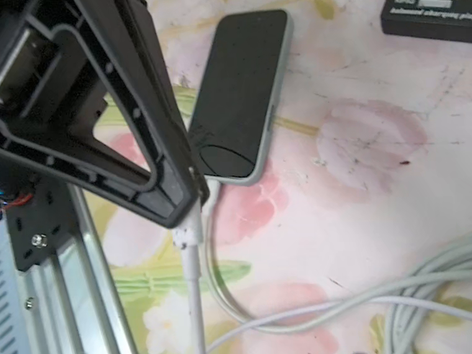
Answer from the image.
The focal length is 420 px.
**Is there a pale case in this image? (Y/N)**
Y

